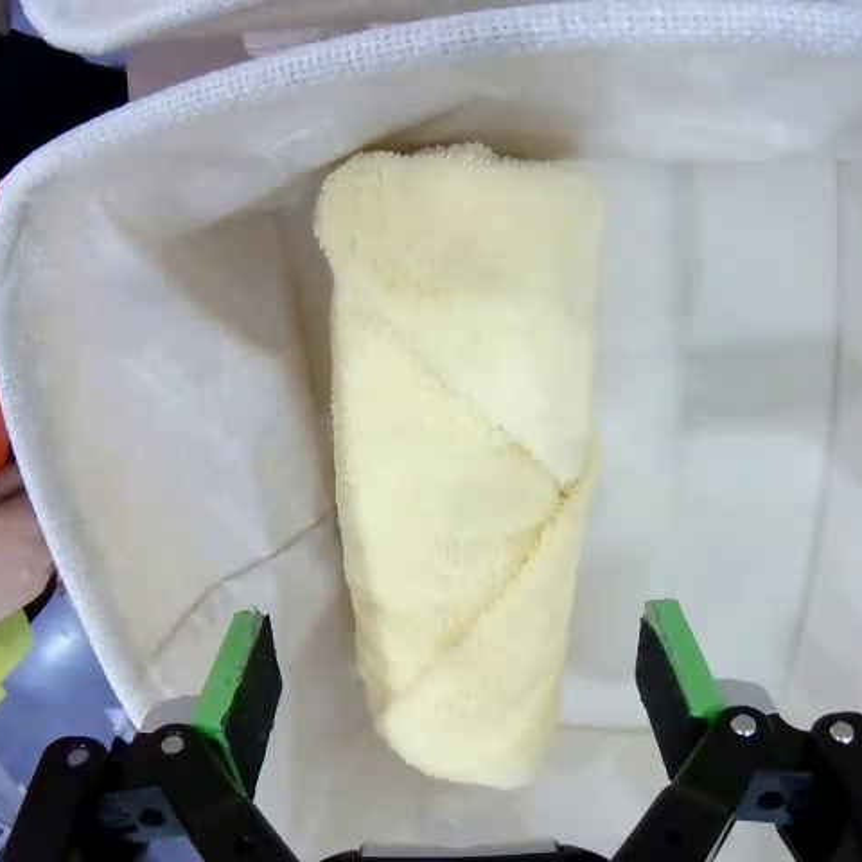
Question: the pale yellow towel, width
Use mm.
Answer: 81

Question: how far away is the pale yellow towel from the camera in this shot
Use mm.
Answer: 173

